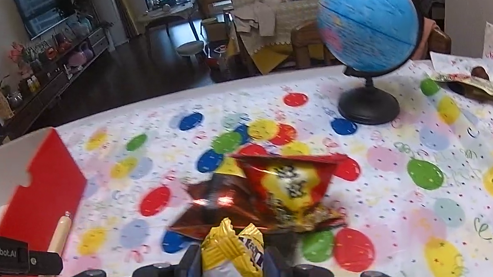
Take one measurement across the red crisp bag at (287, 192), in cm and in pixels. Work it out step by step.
Physical span ~ 6.4 cm
Endpoints: (287, 229), (288, 156)
Span in pixels = sqrt((288 - 287)**2 + (229 - 156)**2) = 73 px
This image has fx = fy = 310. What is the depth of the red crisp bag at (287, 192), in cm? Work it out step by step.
Depth = focal length * physical span / span in pixels = 310 * 6.4 / 73 = 27.2 cm
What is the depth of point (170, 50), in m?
3.300
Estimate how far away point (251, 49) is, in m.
1.855
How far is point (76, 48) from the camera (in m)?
3.256
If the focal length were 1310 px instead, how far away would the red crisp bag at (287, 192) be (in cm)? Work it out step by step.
Depth = focal length * physical span / span in pixels = 1310 * 6.4 / 73 = 114.8 cm
